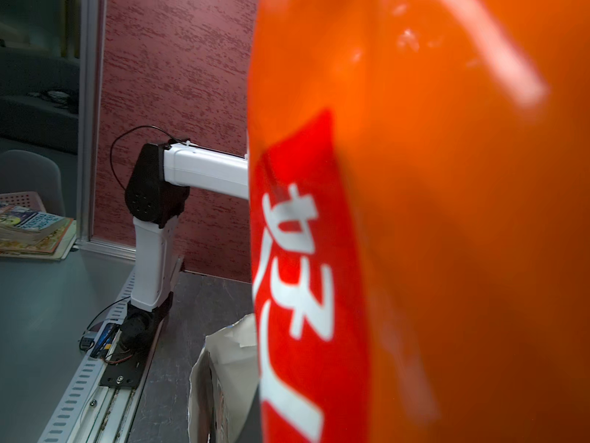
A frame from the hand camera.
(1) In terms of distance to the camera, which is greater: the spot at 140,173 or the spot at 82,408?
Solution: spot at 82,408
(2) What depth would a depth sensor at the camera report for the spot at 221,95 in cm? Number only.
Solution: 64.4
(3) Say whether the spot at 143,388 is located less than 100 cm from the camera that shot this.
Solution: yes
